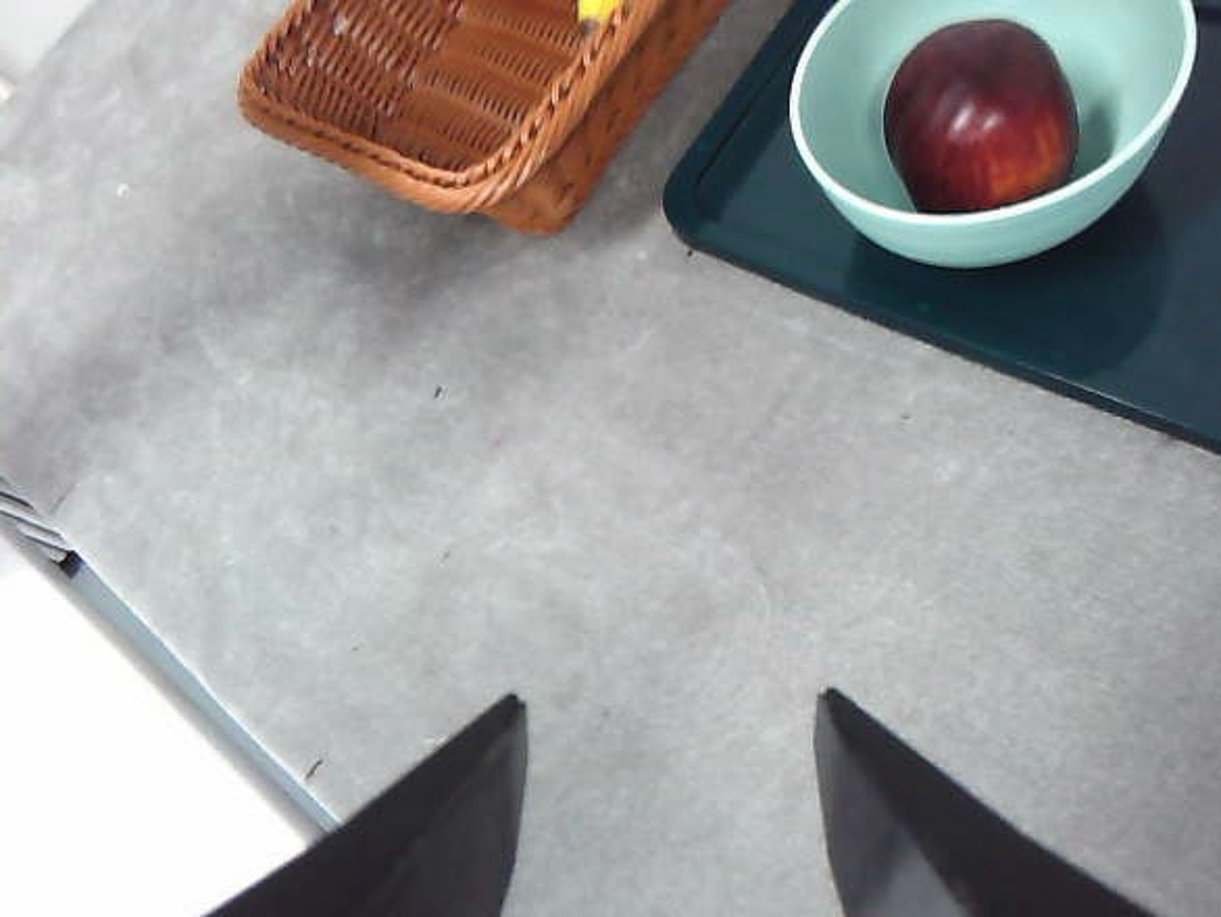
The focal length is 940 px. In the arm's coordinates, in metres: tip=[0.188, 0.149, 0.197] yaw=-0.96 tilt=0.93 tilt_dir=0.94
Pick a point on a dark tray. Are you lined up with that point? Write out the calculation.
Dark tray: pixel (1151, 334)
Spot straight below the gripper: (907, 873)
Error right in the image ≈ 0.095 m
Error up in the image ≈ 0.155 m
Image right, in the arm's axes = (cos(yaw), sin(yaw)) = (cos(-0.96), sin(-0.96)) = (0.574, -0.819)
Image up, in the arm's axes = (-sin(yaw), cos(yaw)) = (0.819, 0.574)
Move = error right · image right + error up · image up = 0.095 · (0.574, -0.819) + 0.155 · (0.819, 0.574) = (0.181, 0.011) m
Target = tip + move = (0.188, 0.149) + (0.181, 0.011) = (0.369, 0.160) m
Distance to move = √(0.181² + 0.011²) = 0.181 m
Lined up (within 0.02 m)? 0.181 ≥ 0.02, so no
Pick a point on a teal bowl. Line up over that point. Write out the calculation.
Teal bowl: pixel (859, 149)
Spot straight below the gripper: (907, 873)
Error right in the image ≈ 0.016 m (as if seen from straight overhead; perspective puts the point's pixel left of the landing spot)
Error up in the image ≈ 0.236 m
Image right, in the arm's axes = (cos(yaw), sin(yaw)) = (cos(-0.96), sin(-0.96)) = (0.574, -0.819)
Image up, in the arm's axes = (-sin(yaw), cos(yaw)) = (0.819, 0.574)
Move = error right · image right + error up · image up = 0.016 · (0.574, -0.819) + 0.236 · (0.819, 0.574) = (0.202, 0.122) m
Target = tip + move = (0.188, 0.149) + (0.202, 0.122) = (0.390, 0.271) m
Distance to move = √(0.202² + 0.122²) = 0.236 m
Lined up before the move (within 0.02 m)? 0.236 ≥ 0.02, so no
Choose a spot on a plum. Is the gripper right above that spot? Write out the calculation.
Plum: pixel (982, 115)
Spot straight below the gripper: (907, 873)
Error right in the image ≈ 0.057 m
Error up in the image ≈ 0.205 m
Image right, in the arm's axes = (cos(yaw), sin(yaw)) = (cos(-0.96), sin(-0.96)) = (0.574, -0.819)
Image up, in the arm's axes = (-sin(yaw), cos(yaw)) = (0.819, 0.574)
Move = error right · image right + error up · image up = 0.057 · (0.574, -0.819) + 0.205 · (0.819, 0.574) = (0.201, 0.071) m
Target = tip + move = (0.188, 0.149) + (0.201, 0.071) = (0.389, 0.220) m
Distance to move = √(0.201² + 0.071²) = 0.213 m
Lined up (within 0.02 m)? 0.213 ≥ 0.02, so no
